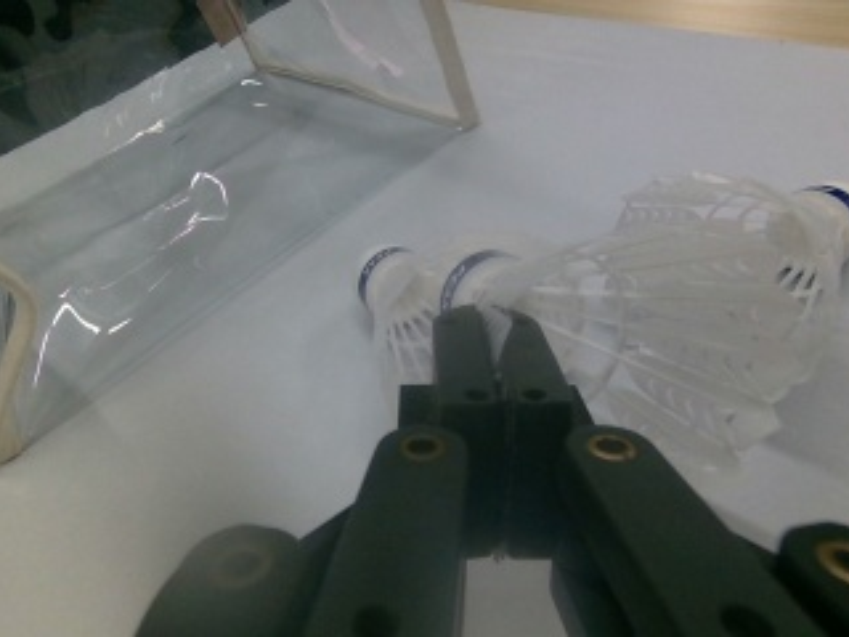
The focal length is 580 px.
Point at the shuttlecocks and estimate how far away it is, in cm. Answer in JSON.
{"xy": [691, 306], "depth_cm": 12.3}
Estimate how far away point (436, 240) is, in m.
0.233
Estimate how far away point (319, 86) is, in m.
0.359
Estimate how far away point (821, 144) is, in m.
0.218
